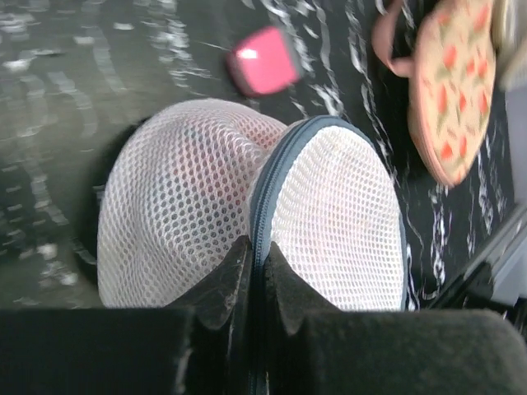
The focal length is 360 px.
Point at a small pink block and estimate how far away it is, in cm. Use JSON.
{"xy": [263, 59], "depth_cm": 26.6}
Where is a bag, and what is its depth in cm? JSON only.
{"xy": [221, 176], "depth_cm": 15.7}
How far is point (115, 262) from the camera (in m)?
0.178
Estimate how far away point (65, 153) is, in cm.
21.3
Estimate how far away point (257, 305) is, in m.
0.110
